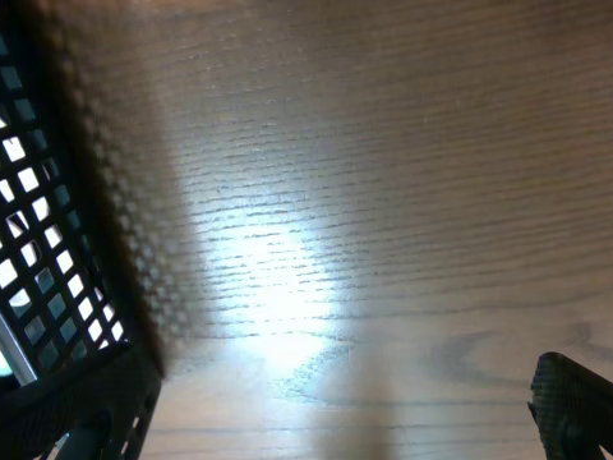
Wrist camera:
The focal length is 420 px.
Query: The black basket seen at (7, 230) is how far from the camera?
Options: 9.9 centimeters | 15.6 centimeters
Result: 15.6 centimeters
Query: how far between the spot at (586, 93) and the spot at (344, 306)
Options: 15.5 centimeters | 10.9 centimeters
Result: 15.5 centimeters
Query: Could you estimate how far the spot at (192, 302) is from the camera?
Options: 5.2 centimeters | 23.6 centimeters | 2.5 centimeters | 11.1 centimeters
Result: 23.6 centimeters
Query: the depth at the spot at (480, 175)?
Options: 19.2 centimeters | 7.3 centimeters | 11.8 centimeters
Result: 19.2 centimeters
Query: Depth of the spot at (586, 93) from the viewer?
Options: 17.3 centimeters | 10.7 centimeters
Result: 17.3 centimeters
Query: the spot at (104, 432) or the spot at (448, 92) nearer to camera
Options: the spot at (448, 92) | the spot at (104, 432)
Result: the spot at (104, 432)
